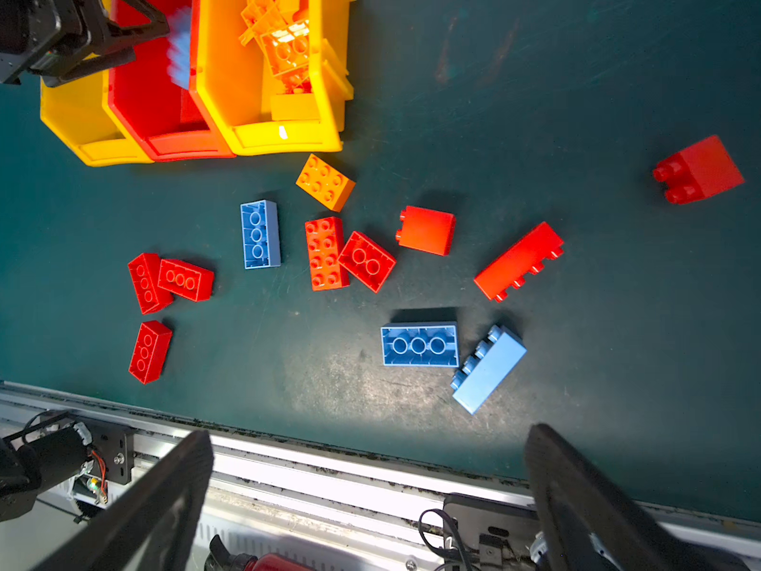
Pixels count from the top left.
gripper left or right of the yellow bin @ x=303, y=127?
Right.
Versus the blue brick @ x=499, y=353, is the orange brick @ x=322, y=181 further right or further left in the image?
Left.
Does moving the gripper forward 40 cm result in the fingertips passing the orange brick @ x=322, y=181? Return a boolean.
True
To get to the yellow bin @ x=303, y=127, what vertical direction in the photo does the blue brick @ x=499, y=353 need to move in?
Up.
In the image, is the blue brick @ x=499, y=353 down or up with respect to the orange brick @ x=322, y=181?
Down.
